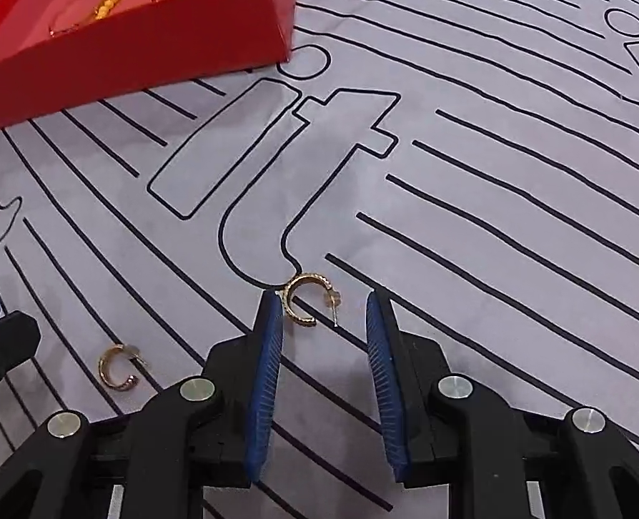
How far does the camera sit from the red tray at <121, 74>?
Maybe 19.4 cm.
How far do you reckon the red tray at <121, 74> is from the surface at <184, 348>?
Around 14.2 cm, point to point.
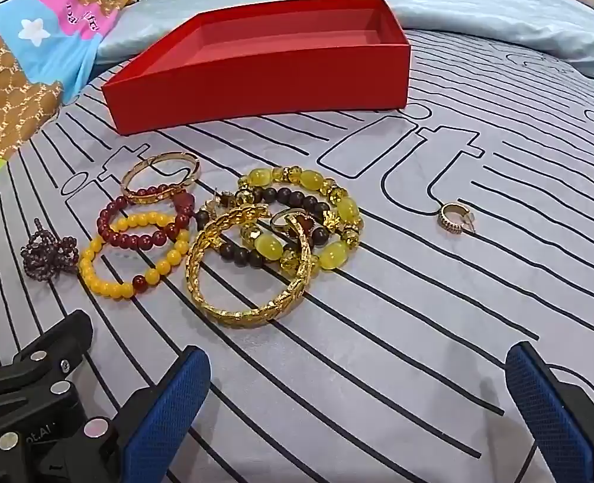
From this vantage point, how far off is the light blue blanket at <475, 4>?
Looks like 42.2 cm.
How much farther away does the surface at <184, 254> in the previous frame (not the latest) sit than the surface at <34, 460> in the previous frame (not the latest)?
10.5 cm, approximately.
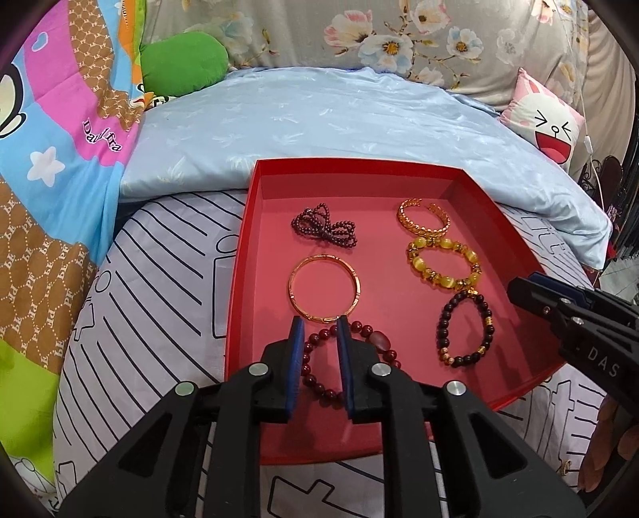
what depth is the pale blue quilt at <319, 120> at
Roughly 34.7 cm.
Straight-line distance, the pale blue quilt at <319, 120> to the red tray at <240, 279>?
31.5 cm or so.
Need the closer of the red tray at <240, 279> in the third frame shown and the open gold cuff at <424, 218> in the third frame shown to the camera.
The red tray is closer.
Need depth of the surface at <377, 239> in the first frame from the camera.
15.2 cm from the camera.
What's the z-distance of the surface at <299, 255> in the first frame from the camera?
15.6 cm from the camera.
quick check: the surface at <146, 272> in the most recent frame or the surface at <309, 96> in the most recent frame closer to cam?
That's the surface at <146, 272> in the most recent frame.
